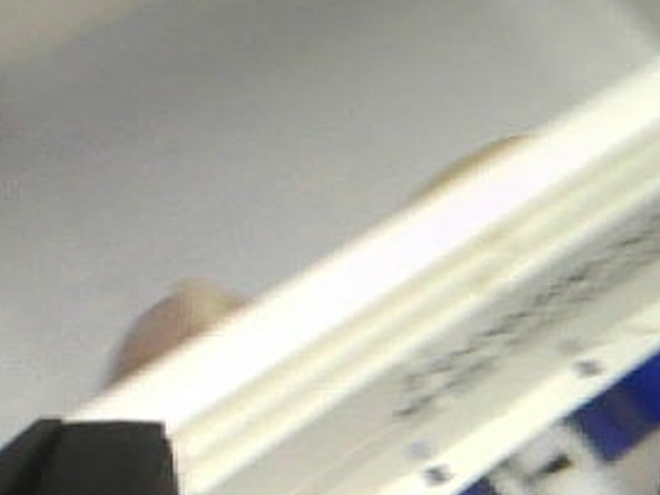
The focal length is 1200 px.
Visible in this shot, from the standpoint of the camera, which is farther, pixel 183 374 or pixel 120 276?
pixel 120 276

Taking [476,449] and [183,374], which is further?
[476,449]

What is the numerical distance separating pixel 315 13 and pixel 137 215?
12.7cm

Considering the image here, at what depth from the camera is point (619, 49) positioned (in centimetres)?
54.1

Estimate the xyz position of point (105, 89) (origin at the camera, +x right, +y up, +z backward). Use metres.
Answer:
(-0.098, 0.069, -0.532)

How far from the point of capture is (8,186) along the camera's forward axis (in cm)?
51.3

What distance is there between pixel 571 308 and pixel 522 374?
0.040 metres

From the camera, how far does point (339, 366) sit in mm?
275

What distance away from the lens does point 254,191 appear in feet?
1.699

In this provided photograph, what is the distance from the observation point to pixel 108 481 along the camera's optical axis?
0.343ft

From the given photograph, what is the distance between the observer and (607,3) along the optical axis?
549mm

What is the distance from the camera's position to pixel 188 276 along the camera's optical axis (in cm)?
50.0

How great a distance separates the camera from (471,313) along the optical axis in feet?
1.007

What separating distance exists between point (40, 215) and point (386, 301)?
287 millimetres

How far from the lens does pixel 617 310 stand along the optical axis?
47.6 cm

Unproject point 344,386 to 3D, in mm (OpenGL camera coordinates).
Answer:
(4, -33, -286)

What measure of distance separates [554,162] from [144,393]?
10.1cm

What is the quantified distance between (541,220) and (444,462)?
197 mm

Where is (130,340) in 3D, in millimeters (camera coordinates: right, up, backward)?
(-76, -35, -471)

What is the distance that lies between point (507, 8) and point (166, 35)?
0.158 meters
